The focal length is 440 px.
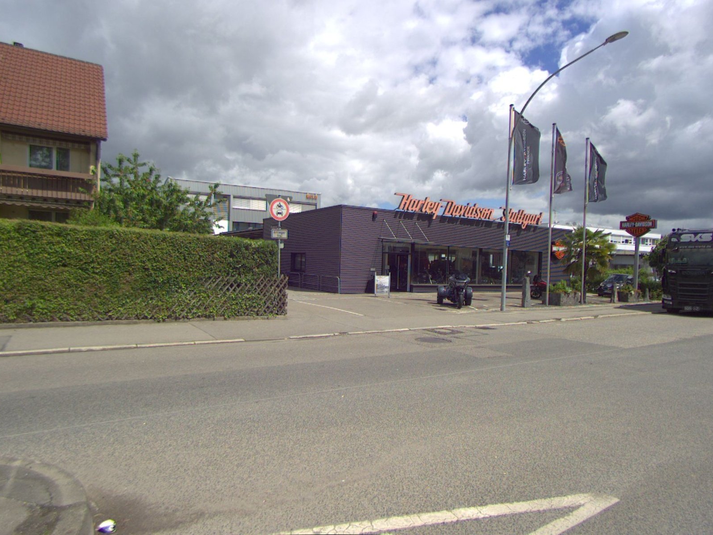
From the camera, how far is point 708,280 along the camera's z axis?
64.9ft

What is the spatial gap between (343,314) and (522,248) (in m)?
23.1

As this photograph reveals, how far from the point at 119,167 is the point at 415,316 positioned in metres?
14.8

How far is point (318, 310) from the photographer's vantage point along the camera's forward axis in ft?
43.0

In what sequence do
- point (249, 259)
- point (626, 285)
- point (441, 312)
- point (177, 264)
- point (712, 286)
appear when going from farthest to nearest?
point (626, 285), point (712, 286), point (441, 312), point (249, 259), point (177, 264)

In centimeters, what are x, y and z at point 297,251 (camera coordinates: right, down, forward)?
(-384, -101, 2787)

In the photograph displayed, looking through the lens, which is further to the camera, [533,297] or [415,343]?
[533,297]

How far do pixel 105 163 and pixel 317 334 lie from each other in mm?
14634

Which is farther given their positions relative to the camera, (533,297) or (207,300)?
(533,297)

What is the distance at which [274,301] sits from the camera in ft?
39.2

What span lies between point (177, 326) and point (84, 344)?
219cm

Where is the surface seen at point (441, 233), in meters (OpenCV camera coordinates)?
(4.95, -1.88, 26.08)

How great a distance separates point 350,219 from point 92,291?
1481 centimetres

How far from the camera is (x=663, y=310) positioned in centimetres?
2014

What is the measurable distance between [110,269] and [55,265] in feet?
3.27

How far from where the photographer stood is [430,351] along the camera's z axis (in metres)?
8.07

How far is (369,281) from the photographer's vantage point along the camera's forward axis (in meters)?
23.2

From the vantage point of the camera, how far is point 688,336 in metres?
11.5

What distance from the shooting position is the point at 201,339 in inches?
320

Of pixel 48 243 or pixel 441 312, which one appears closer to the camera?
pixel 48 243

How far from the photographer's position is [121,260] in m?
9.33

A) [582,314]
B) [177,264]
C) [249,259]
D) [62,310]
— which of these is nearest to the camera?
[62,310]

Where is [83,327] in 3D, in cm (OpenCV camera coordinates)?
(-533, 113, 829)
